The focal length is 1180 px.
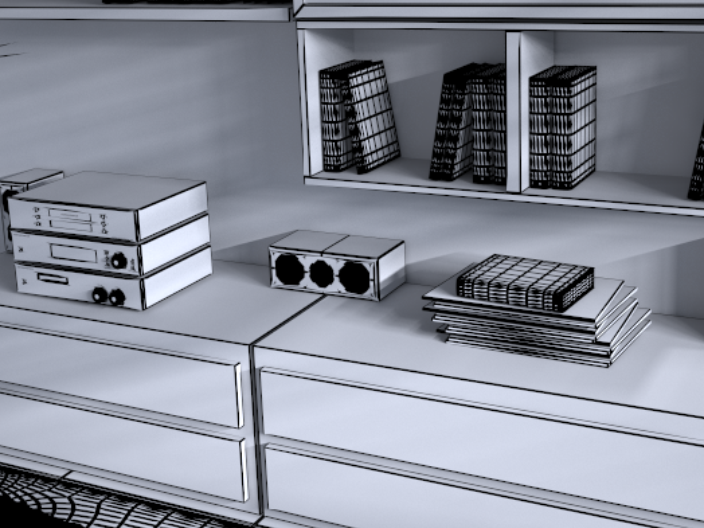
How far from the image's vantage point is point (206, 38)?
329 cm

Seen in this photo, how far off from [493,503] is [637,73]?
104 centimetres

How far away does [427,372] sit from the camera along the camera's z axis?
104 inches

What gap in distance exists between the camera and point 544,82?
266cm

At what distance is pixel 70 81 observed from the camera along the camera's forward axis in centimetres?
355

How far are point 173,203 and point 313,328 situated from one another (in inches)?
21.1

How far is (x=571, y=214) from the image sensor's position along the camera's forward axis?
2960 millimetres

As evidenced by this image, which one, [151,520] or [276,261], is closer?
[151,520]

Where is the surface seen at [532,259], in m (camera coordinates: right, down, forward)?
(0.43, -0.01, 2.86)

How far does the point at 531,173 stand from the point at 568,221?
0.28 metres

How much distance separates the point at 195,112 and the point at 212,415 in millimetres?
938

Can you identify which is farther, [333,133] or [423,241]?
[423,241]

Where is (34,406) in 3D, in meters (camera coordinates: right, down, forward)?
(-0.85, 0.38, 3.19)

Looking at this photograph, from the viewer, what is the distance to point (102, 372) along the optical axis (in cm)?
304

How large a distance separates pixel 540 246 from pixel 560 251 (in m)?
0.05

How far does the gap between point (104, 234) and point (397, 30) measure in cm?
92

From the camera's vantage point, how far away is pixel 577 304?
107 inches

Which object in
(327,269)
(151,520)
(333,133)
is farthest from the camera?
(327,269)

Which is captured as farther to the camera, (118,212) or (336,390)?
(118,212)

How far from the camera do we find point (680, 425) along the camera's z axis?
2401 millimetres

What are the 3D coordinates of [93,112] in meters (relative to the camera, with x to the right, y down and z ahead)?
(-0.78, -0.46, 3.55)

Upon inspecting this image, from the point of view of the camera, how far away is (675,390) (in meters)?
2.50

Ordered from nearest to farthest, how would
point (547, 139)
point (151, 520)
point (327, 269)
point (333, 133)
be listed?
point (151, 520) < point (547, 139) < point (333, 133) < point (327, 269)
